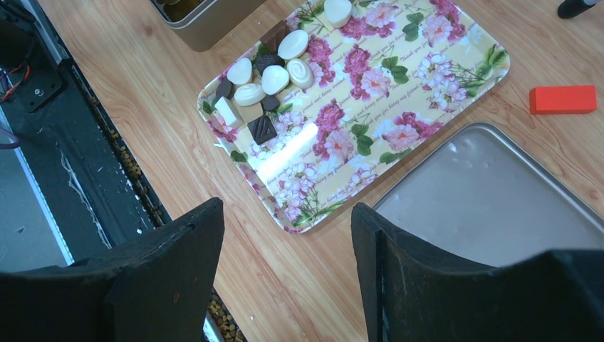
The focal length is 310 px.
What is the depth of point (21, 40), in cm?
43.2
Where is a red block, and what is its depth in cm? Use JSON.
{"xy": [554, 100], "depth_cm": 29.6}
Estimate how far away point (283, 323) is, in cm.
33.1
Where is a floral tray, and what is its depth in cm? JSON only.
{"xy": [407, 64], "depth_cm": 33.8}
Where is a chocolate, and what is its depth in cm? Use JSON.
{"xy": [271, 39], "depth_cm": 35.5}
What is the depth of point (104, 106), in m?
0.422
